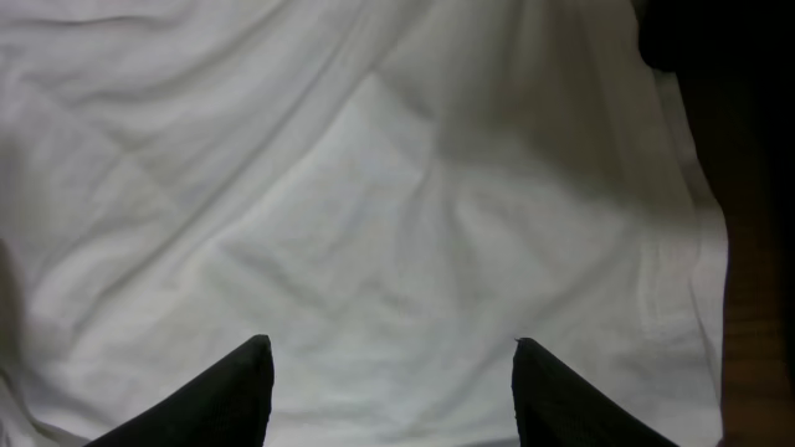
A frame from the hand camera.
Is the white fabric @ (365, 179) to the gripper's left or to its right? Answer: With respect to the fingers, the white fabric @ (365, 179) is located on the left.
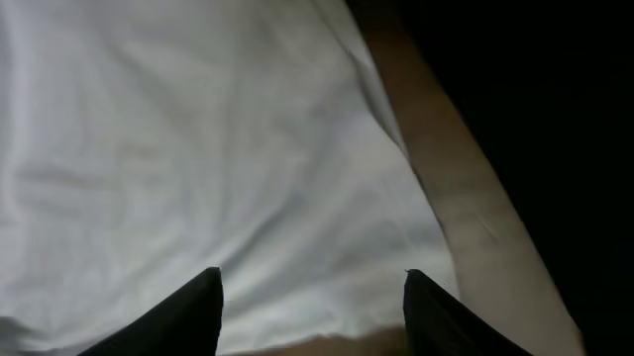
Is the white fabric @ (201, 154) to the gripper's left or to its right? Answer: With respect to the fingers, the white fabric @ (201, 154) is located on the left.
